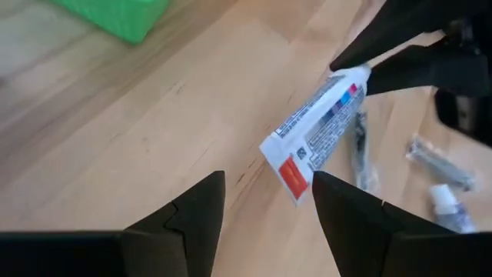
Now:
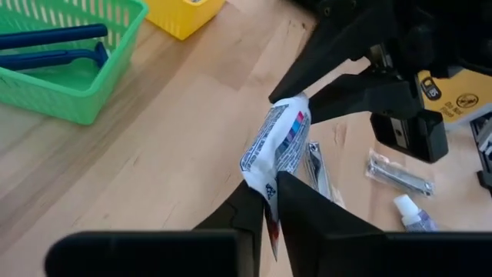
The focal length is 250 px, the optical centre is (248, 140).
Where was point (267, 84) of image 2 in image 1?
[322, 40]
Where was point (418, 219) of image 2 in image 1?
[454, 211]
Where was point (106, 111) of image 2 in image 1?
[154, 34]
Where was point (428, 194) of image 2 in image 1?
[467, 189]
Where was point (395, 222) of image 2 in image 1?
[426, 210]
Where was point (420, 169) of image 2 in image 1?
[462, 163]
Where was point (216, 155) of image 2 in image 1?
[259, 103]
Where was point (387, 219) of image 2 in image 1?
[418, 206]
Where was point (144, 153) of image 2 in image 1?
[187, 85]
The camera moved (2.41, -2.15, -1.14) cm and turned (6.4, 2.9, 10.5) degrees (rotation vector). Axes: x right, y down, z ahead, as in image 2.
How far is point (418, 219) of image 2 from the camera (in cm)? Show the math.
In image 1: (454, 211)
Lens distortion: small
Without the rotation = (454, 211) rotated by (-6.4, -2.9, -10.5) degrees = (451, 201)
Parallax in x = 451 - 418 = 33 px
Pixels from centre = 451 - 248 = 203 px
Depth = (focal length × move right - pixels from centre × move ahead) / parallax = (250 × 2.41 - 203 × (-1.14)) / 33 = (602.5 - (-231.42)) / 33 = 833.92 / 33 = 25.3 cm
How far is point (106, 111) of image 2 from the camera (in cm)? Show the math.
In image 1: (154, 34)
Lens distortion: small
Without the rotation = (154, 34) rotated by (-6.4, -2.9, -10.5) degrees = (128, 83)
Parallax in y = 83 - 111 = -28 px
Pixels from centre = 83 - 140 = -57 px
Depth = (focal length × move down - pixels from centre × move ahead) / parallax = (250 × (-2.15) - (-57) × (-1.14)) / (-28) = (-537.5 - 64.98) / (-28) = -602.48 / (-28) = 21.5 cm
